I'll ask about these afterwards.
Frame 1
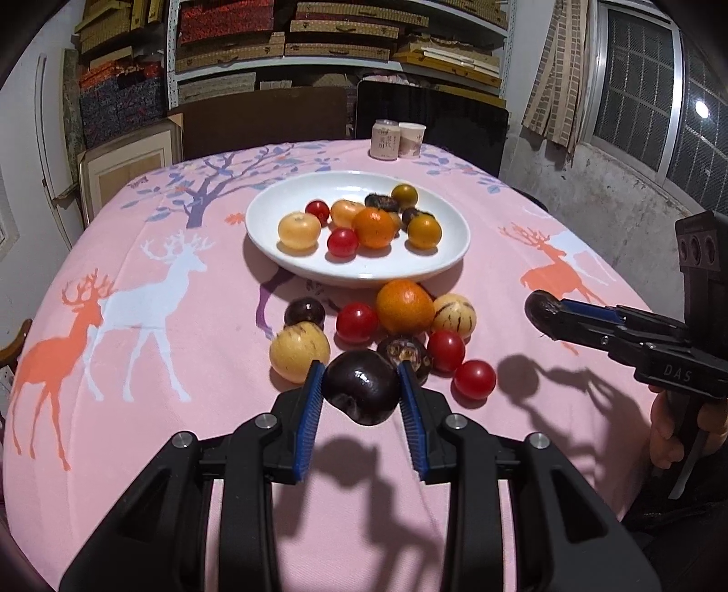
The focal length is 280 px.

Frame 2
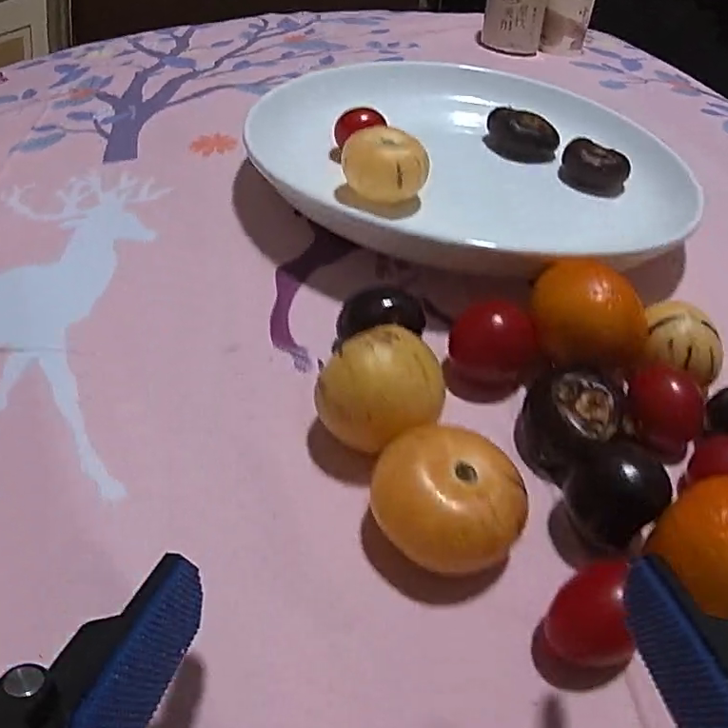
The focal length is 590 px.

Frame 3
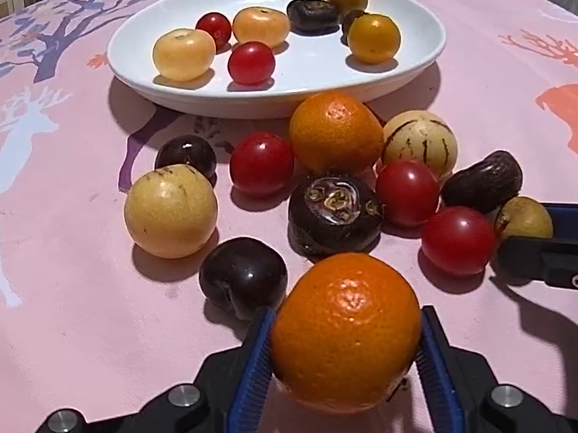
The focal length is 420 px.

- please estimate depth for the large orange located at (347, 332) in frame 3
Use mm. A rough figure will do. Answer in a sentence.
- The large orange located at (347, 332) in frame 3 is at a depth of 95 mm.
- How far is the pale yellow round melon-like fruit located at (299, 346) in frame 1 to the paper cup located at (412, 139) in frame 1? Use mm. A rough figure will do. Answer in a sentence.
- A string stretched from the pale yellow round melon-like fruit located at (299, 346) in frame 1 to the paper cup located at (412, 139) in frame 1 would measure 591 mm.
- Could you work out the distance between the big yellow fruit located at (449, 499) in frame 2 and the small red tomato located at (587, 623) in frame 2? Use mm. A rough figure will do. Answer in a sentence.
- The vector from the big yellow fruit located at (449, 499) in frame 2 to the small red tomato located at (587, 623) in frame 2 has a length of 48 mm.
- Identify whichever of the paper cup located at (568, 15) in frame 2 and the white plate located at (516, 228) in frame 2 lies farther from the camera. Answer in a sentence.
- Of the paper cup located at (568, 15) in frame 2 and the white plate located at (516, 228) in frame 2, the one with the larger depth is the paper cup.
